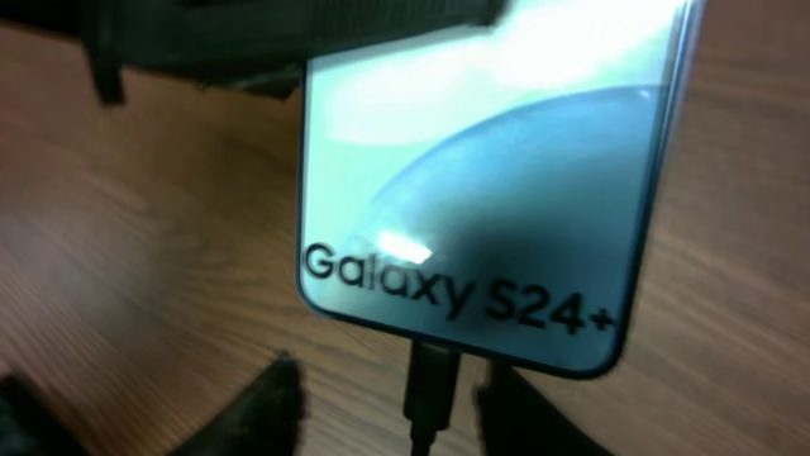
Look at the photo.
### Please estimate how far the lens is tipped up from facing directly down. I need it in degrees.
17

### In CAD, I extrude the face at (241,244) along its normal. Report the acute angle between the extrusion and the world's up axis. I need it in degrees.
0

